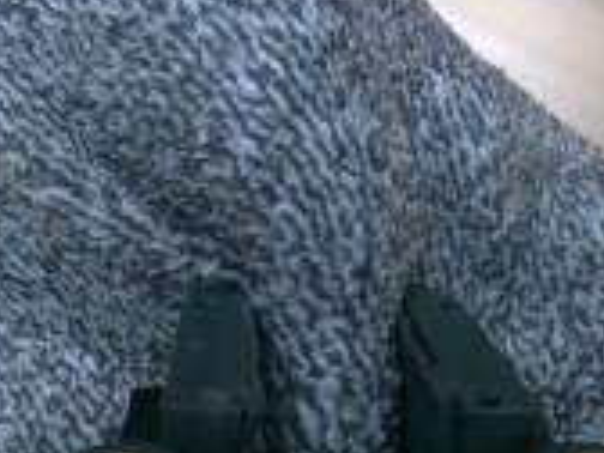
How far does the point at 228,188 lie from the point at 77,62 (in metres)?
0.026

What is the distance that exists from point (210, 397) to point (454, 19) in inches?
5.56

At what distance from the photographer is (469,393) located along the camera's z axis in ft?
0.250

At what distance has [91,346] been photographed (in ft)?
0.324

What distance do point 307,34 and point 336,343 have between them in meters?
0.039

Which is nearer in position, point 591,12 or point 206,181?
point 206,181

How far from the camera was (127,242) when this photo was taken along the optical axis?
0.096 metres

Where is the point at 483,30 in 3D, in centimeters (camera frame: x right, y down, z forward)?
(4.2, -4.5, 18.9)

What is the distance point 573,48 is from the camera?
0.189 m

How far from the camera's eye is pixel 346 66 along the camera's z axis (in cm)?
10.1

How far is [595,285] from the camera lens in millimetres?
118

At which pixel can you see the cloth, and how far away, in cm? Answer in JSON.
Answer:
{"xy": [210, 188], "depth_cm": 9.5}

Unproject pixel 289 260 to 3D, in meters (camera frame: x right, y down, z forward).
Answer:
(-0.002, 0.004, 0.093)

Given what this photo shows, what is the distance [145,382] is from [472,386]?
1.61 inches

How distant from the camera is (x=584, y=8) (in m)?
0.194

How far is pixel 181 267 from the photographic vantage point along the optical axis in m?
0.096

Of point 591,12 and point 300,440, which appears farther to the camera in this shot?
point 591,12

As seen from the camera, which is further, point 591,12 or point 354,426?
point 591,12
